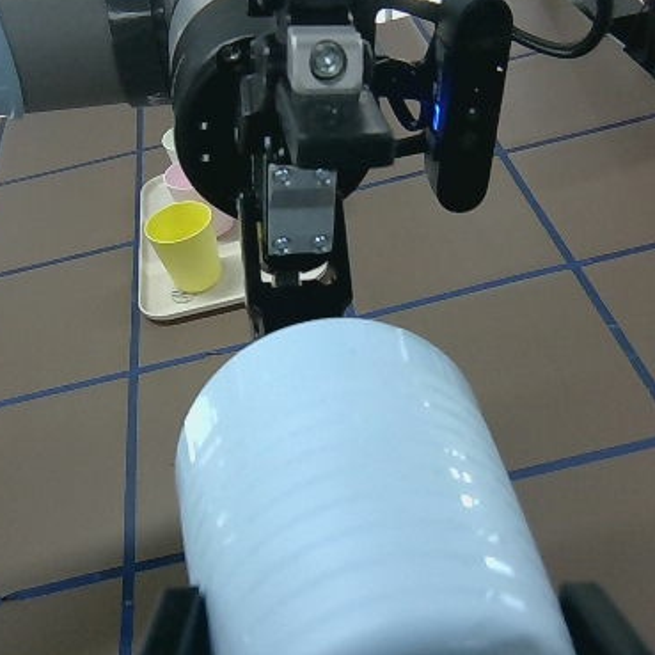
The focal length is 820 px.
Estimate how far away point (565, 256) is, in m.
0.878
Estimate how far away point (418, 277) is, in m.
0.900
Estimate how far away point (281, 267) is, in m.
0.329
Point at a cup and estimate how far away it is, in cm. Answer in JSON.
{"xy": [180, 231], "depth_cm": 93.7}
